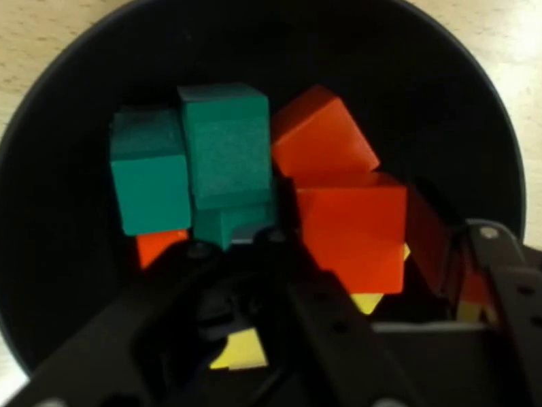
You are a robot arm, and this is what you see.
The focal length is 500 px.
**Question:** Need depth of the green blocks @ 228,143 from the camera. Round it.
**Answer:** 15 centimetres.

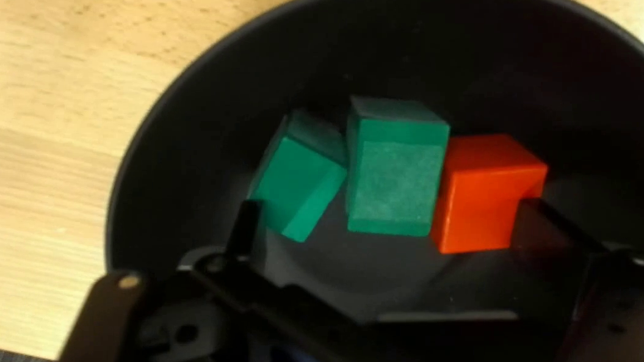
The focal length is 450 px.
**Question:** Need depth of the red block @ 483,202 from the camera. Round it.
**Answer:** 15 centimetres.

